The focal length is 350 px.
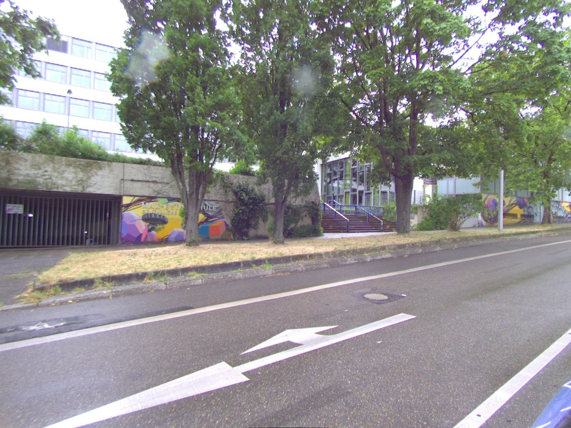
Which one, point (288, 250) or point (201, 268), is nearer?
point (201, 268)

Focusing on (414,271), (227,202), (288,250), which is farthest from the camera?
(227,202)

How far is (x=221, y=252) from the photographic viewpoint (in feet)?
33.5

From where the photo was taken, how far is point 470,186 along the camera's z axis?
34365mm

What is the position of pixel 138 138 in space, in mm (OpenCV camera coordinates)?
(-5147, -2541, 12492)

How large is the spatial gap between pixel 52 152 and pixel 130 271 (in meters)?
12.4

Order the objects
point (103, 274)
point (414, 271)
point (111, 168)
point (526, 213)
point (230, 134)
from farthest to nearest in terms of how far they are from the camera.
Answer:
point (526, 213)
point (111, 168)
point (230, 134)
point (414, 271)
point (103, 274)

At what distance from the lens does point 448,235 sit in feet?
53.6

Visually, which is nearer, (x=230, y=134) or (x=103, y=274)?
(x=103, y=274)

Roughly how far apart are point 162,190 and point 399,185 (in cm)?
1227

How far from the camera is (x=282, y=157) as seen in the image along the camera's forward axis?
1129 centimetres

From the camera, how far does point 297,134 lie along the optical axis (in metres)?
11.1

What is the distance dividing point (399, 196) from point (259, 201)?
790 cm

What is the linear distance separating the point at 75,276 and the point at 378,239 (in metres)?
11.1

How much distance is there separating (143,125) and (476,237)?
1556cm

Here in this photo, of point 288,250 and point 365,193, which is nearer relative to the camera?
point 288,250

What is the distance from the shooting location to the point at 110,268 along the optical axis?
7.77 meters

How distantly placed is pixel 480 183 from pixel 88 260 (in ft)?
89.6

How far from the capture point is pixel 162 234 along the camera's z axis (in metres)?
18.2

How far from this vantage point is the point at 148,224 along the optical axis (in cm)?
1777

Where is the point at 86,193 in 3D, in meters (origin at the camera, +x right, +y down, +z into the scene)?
(-9.20, -0.94, 16.53)

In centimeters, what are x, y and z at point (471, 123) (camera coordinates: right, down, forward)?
(1216, -569, 2288)

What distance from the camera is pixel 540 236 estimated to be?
2034 cm
